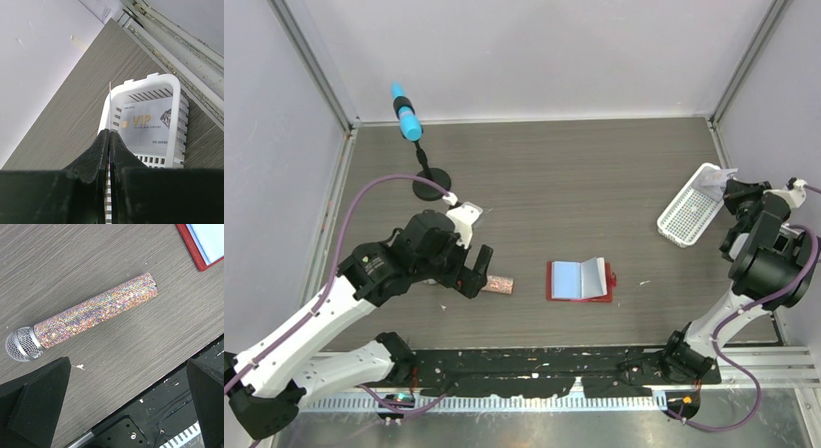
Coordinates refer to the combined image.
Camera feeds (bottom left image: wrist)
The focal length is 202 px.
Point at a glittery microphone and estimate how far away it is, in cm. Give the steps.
Location: (94, 310)
Edges: (7, 352), (157, 287)
Size in the image = sqrt((157 - 7)^2 + (352 - 287)^2) = 163 px
True size: about 22.7 cm
Distance = focal length * true size / size in the image = 202 * 22.7 / 163 = 28.1 cm
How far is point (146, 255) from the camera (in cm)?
31.7
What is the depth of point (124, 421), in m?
0.352
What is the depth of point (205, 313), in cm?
34.3
